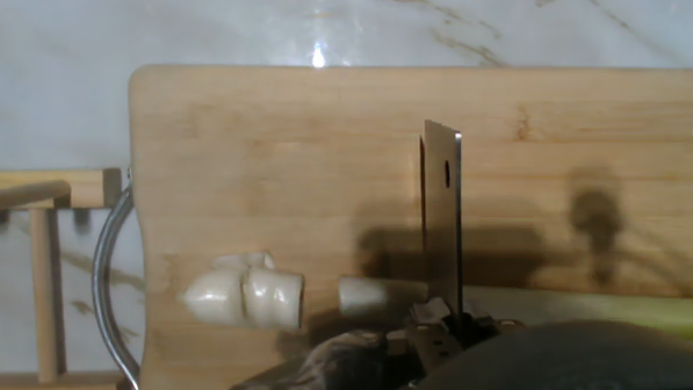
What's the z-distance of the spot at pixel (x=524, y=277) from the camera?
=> about 27.7 cm
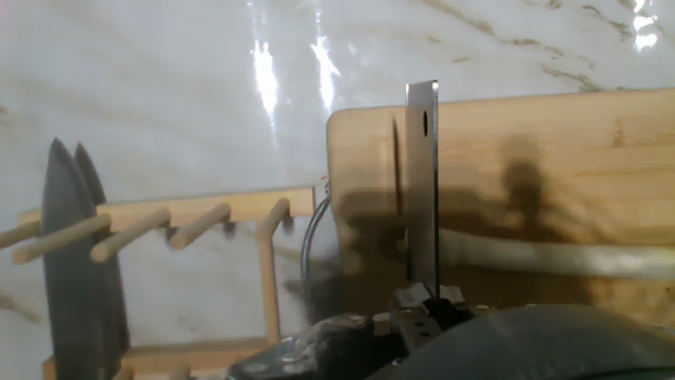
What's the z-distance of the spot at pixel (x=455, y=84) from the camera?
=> about 35.3 cm
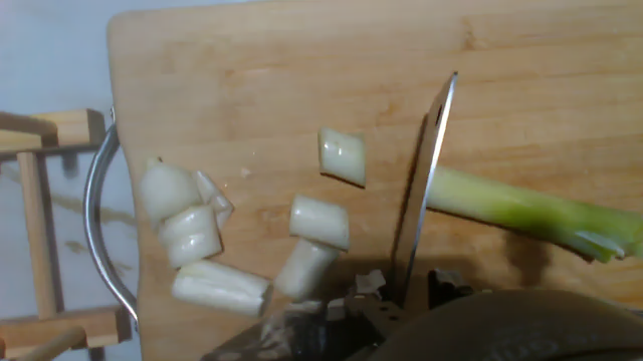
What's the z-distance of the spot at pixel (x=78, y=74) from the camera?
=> about 26.6 cm
